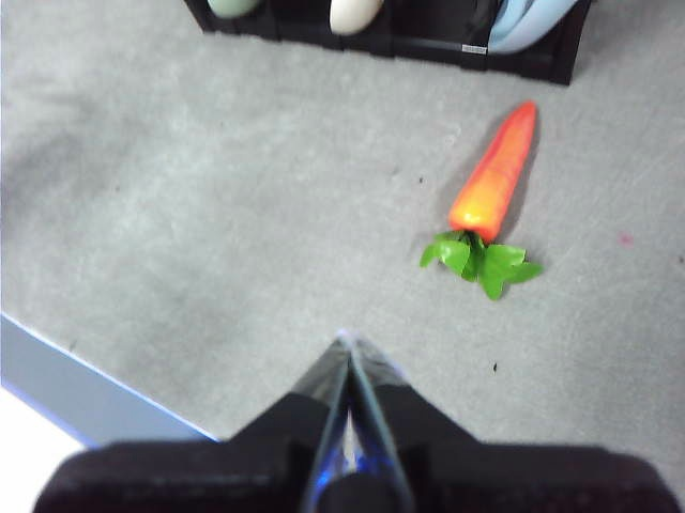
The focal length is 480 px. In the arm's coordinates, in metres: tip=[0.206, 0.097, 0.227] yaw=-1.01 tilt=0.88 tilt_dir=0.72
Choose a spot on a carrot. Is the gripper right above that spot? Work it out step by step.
Carrot: pixel (482, 203)
Spot straight below the gripper: (408, 447)
Offset right in the image ≈ 0.064 m
Offset up in the image ≈ 0.158 m
Image right, in the arm's axes = (cos(yaw), sin(yaw)) = (cos(-1.01), sin(-1.01)) = (0.532, -0.847)
Image up, in the arm's axes = (-sin(yaw), cos(yaw)) = (0.847, 0.532)
Move = offset right × image right + offset up × image up = 0.064 × (0.532, -0.847) + 0.158 × (0.847, 0.532) = (0.168, 0.030) m
New position = tip + move = (0.206, 0.097) + (0.168, 0.030) = (0.374, 0.127) m
Length of the move = √(0.168² + 0.030²) = 0.171 m
Lined up (within 0.02 m)? 0.171 ≥ 0.02, so no
